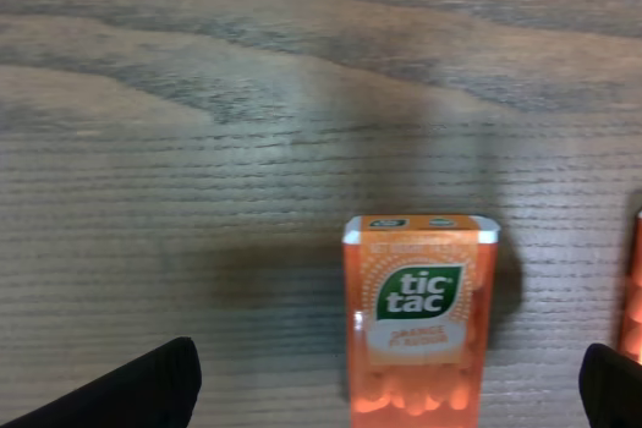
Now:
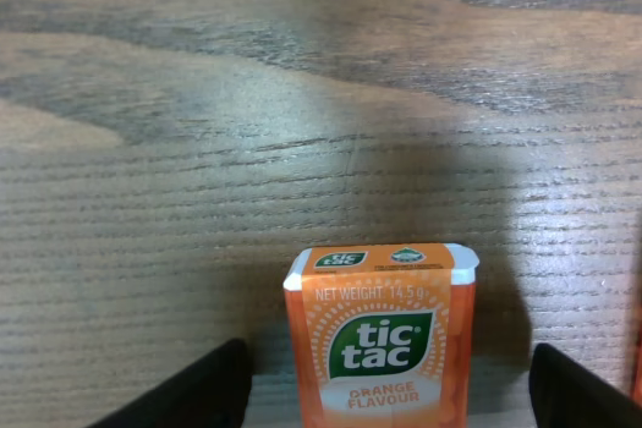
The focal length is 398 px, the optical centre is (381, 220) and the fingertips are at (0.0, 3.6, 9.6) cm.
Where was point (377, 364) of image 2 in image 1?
[415, 309]
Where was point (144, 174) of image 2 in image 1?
[227, 149]
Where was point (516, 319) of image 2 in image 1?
[523, 283]
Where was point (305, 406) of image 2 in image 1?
[351, 345]
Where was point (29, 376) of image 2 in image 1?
[111, 321]
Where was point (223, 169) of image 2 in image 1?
[291, 147]
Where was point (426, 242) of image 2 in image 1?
[452, 214]
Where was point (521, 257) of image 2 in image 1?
[529, 230]
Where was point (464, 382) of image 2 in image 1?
[482, 331]
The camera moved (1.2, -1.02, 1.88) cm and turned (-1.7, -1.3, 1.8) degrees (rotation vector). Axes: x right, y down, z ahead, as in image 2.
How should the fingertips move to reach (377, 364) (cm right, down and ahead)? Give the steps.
Match in image 1: (415, 309)
Lens distortion: small
Without the rotation = (415, 309) rotated by (1.7, 1.3, -1.8) degrees = (426, 296)
Shift in y = 296 - 364 = -68 px
Pixels from centre = 296 - 220 = 76 px
Depth = (focal length · move down - pixels from centre · move ahead) / shift = (398 · (-1.02) - 76 · 1.88) / (-68) = (-405.96 - 142.88) / (-68) = -548.84 / (-68) = 8.1 cm
Right of the camera = (x - centre x) · depth / focal length = (377 - 381) · 8.1 / 398 = -0.1 cm
Down from the camera = (y - centre y) · depth / focal length = (364 - 220) · 8.1 / 398 = 2.9 cm
Offset = (right, down, depth) - fingertips = (-0.1, 2.9, 8.1) - (0.0, 3.6, 9.6) = (-0.1, -0.7, -1.5) cm
Is that point where the fingertips would close? maybe
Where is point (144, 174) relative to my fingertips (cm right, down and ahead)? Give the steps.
Match in image 1: (227, 149)
Lens distortion: small
Without the rotation = (227, 149) rotated by (1.7, 1.3, -1.8) degrees = (234, 142)
Shift in x = 234 - 144 = 90 px
Pixels from centre = 234 - 381 = -147 px
Depth = (focal length · move right - pixels from centre · move ahead) / shift = (398 · 1.2 - (-147) · 1.88) / 90 = (477.6 - (-276.36)) / 90 = 753.96 / 90 = 8.4 cm
Right of the camera = (x - centre x) · depth / focal length = (144 - 381) · 8.4 / 398 = -5.0 cm
Down from the camera = (y - centre y) · depth / focal length = (174 - 220) · 8.4 / 398 = -1.0 cm
Offset = (right, down, depth) - fingertips = (-5.0, -1.0, 8.4) - (0.0, 3.6, 9.6) = (-5.0, -4.6, -1.2) cm
Is that point where the fingertips would close? no
